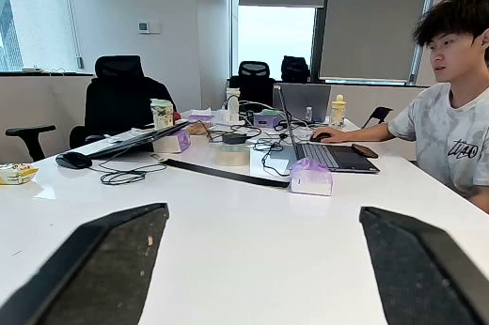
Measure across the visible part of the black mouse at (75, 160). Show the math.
Actual span ≈ 9.2 cm
Edges: (55, 160), (90, 160)
Apparent span = 90 − 55 = 35 px
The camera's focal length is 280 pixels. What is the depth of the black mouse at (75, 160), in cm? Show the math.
Depth = focal length × actual span / apparent span = 280 × 9.2 / 35 = 73.6 cm
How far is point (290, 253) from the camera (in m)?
0.435
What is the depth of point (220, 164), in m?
0.831
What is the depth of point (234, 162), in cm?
82.8
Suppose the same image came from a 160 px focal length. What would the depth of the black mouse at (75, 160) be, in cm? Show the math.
Depth = focal length × actual span / apparent span = 160 × 9.2 / 35 = 42.1 cm
